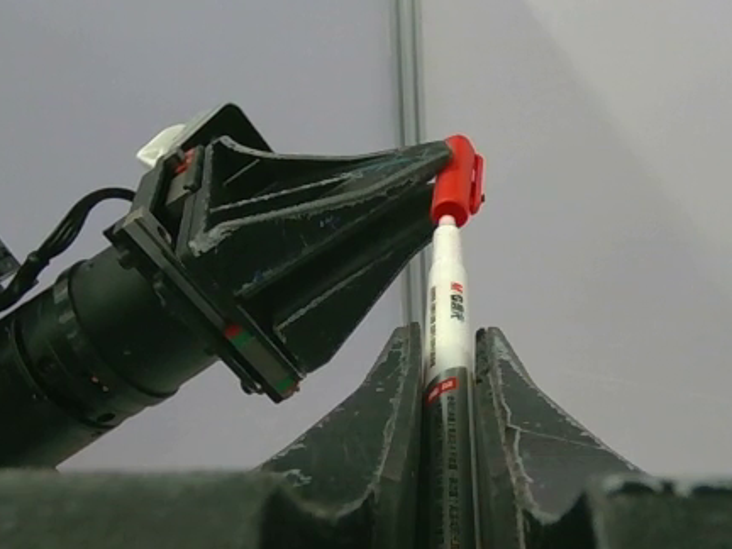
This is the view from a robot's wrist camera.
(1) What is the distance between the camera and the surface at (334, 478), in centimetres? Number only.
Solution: 8
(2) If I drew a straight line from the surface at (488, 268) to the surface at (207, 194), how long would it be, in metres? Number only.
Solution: 0.72
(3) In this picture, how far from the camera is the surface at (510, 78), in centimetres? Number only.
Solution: 87
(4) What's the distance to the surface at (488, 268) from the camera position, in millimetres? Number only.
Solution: 938
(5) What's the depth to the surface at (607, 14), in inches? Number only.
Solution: 30
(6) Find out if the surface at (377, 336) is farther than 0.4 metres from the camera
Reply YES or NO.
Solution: YES.
